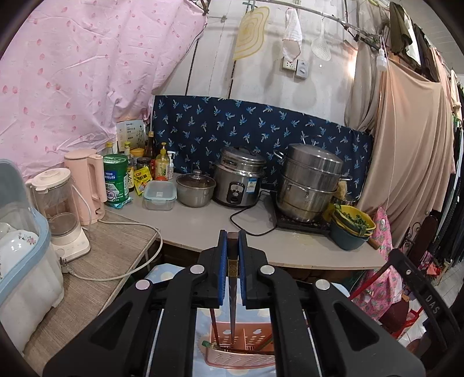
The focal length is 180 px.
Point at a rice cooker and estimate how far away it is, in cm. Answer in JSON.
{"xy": [239, 173], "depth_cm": 79.3}
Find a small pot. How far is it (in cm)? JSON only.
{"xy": [195, 187], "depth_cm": 76.6}
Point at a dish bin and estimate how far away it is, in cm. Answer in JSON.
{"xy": [160, 194], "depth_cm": 71.6}
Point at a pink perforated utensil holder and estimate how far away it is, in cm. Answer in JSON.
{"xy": [248, 334], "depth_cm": 26.2}
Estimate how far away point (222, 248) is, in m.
0.098
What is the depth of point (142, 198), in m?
0.773
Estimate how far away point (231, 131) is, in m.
1.000
